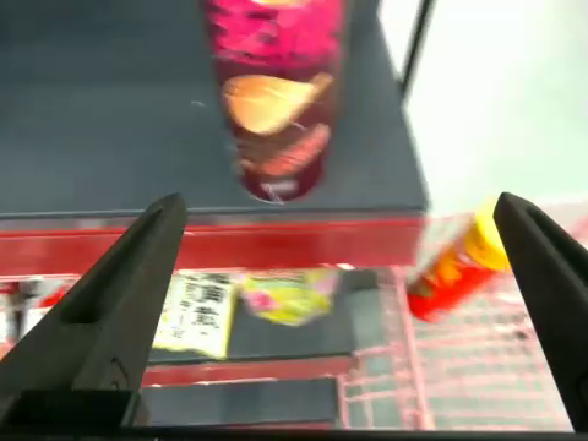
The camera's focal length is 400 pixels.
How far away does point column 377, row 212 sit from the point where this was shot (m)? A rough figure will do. 0.27 metres
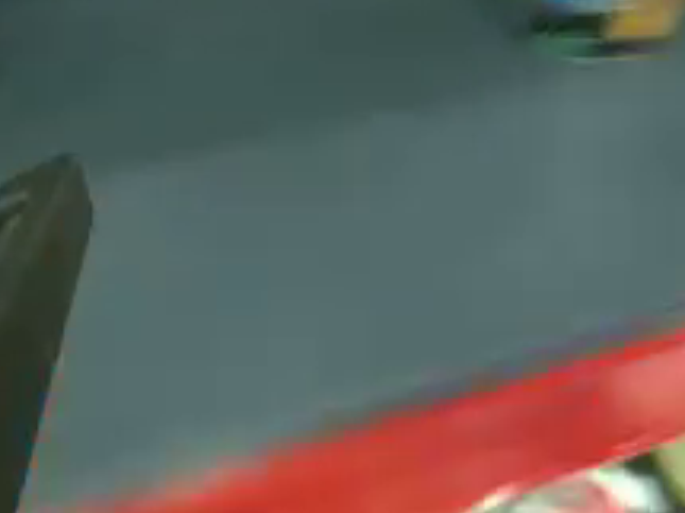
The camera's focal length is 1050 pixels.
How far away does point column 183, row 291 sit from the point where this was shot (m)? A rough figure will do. 0.36 metres
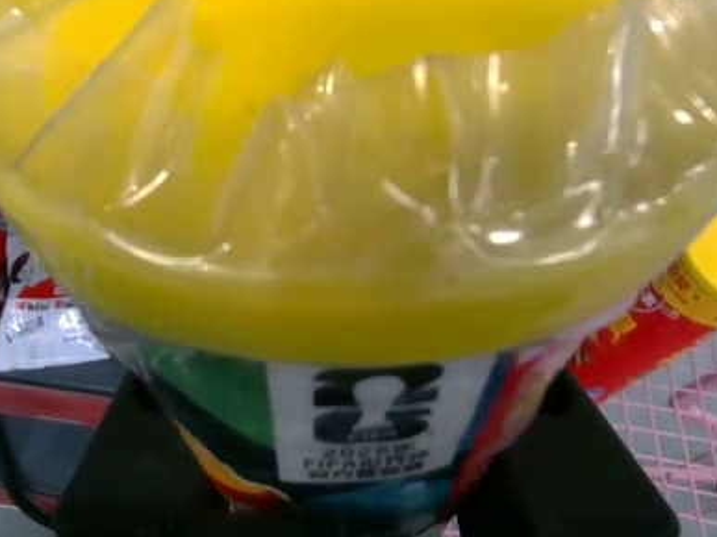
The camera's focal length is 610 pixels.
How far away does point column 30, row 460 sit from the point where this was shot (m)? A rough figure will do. 0.98 metres
